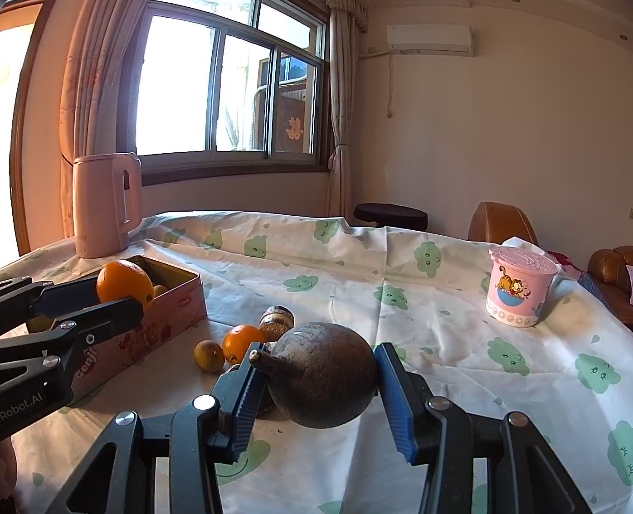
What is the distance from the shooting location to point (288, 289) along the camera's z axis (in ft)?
1.170

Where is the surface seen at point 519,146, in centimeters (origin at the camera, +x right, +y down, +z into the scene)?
(165.8, -94.8, 171.3)

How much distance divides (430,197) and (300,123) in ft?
4.266

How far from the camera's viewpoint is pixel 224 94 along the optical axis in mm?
1477

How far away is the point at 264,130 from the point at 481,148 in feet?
5.730

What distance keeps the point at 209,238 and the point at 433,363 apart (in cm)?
43.1

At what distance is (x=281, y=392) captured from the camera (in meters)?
0.094

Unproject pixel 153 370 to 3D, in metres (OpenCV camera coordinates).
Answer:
(-0.143, 0.096, 0.197)

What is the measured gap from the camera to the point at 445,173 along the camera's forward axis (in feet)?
7.052

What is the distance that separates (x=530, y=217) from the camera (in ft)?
5.908

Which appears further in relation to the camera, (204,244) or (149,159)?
(149,159)

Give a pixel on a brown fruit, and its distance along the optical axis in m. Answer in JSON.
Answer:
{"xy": [323, 372], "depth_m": 0.092}

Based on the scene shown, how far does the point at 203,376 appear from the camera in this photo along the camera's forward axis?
200 millimetres

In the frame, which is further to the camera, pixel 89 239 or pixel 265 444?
pixel 89 239

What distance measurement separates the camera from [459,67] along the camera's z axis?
1.785 meters

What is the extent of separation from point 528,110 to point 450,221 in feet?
4.235

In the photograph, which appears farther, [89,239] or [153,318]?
[89,239]

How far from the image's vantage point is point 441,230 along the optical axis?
7.506 feet
